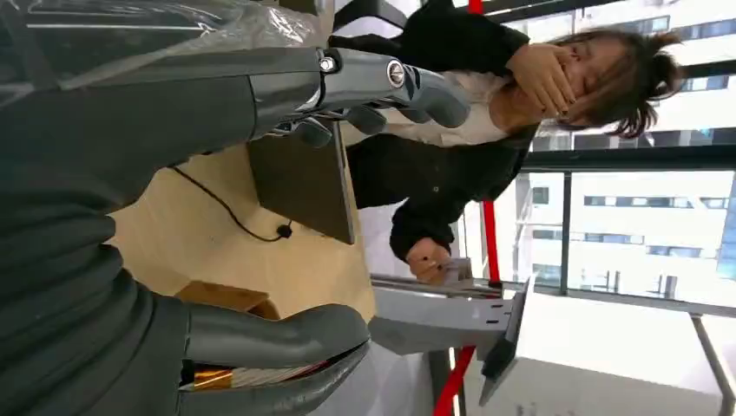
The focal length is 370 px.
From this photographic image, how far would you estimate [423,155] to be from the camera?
84.7cm

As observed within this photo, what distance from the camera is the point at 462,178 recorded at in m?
0.849

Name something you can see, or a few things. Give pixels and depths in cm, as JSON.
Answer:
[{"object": "person", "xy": [452, 156], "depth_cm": 84.0}]
